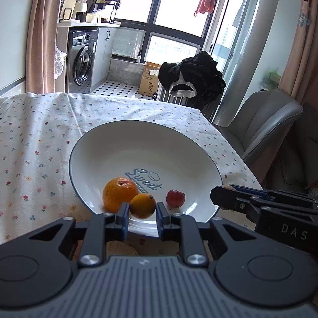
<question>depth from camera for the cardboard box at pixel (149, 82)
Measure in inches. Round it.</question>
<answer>about 89 inches</answer>
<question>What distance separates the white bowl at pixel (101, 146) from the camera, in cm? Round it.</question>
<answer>about 26 centimeters</answer>
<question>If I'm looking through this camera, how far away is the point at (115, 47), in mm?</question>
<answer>about 2334 millimeters</answer>
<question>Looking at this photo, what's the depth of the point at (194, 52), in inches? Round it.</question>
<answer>about 93 inches</answer>
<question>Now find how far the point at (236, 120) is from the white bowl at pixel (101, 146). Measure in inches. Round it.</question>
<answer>about 44 inches</answer>
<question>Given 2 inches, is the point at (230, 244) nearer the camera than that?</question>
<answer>no</answer>
